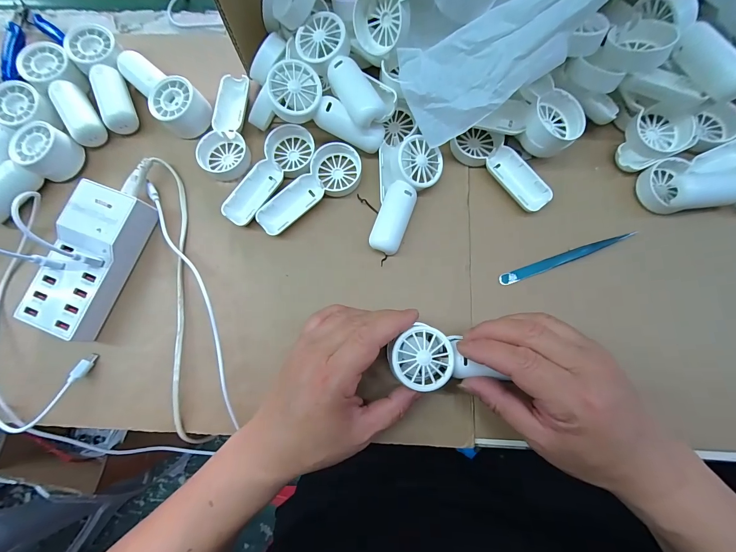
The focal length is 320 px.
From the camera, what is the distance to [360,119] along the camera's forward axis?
0.925 feet

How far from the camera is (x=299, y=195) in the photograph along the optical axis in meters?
0.31

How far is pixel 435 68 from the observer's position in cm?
26.5

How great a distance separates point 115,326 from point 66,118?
21.3 cm

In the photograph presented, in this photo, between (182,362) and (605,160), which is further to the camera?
(605,160)

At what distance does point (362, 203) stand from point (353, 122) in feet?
0.23

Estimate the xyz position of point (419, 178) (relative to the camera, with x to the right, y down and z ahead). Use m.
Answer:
(0.047, -0.090, 0.296)

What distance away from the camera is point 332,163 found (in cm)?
32.1

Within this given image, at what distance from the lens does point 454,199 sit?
31.3 centimetres

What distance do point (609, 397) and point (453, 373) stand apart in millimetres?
94

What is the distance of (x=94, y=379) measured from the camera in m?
0.29

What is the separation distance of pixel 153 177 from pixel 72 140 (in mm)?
86

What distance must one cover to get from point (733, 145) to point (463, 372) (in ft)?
1.12

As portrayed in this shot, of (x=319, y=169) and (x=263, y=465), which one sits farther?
(x=319, y=169)

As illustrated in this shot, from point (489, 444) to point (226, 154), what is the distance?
0.36 meters

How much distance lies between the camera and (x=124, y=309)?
303mm

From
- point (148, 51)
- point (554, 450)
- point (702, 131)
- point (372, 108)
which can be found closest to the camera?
point (554, 450)

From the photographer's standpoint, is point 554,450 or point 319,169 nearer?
point 554,450

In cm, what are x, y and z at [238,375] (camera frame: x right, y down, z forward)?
(-11.3, 8.7, 28.2)

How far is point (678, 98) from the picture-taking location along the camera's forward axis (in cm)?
27.5

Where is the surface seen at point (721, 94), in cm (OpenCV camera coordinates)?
(28.8, -14.7, 26.1)

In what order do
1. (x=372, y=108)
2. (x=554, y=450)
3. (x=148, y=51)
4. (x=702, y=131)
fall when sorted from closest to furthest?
1. (x=554, y=450)
2. (x=372, y=108)
3. (x=702, y=131)
4. (x=148, y=51)

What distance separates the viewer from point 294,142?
32.3cm
